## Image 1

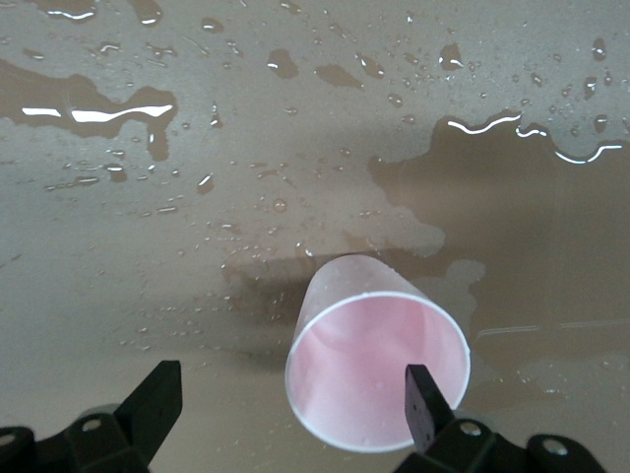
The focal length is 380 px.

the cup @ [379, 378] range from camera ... 20.9 centimeters.
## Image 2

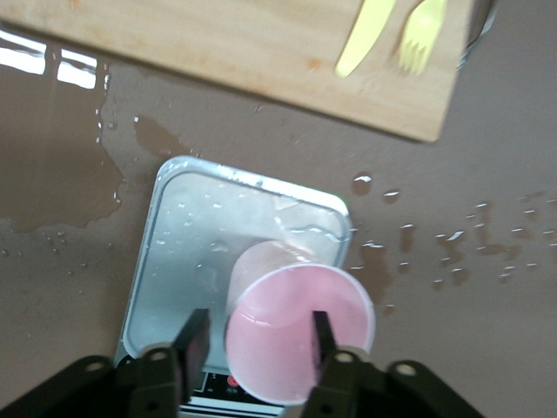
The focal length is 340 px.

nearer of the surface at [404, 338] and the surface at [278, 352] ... The surface at [278, 352].
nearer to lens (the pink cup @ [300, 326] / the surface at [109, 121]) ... The pink cup @ [300, 326].
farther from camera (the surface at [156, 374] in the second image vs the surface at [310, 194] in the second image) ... The surface at [310, 194] in the second image.
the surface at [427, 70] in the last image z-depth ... 26.3 centimeters.
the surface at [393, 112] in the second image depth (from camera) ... 26.6 centimeters.
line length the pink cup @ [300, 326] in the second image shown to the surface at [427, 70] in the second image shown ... 21.7 centimeters.
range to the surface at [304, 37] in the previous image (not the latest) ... 19.9 centimeters.
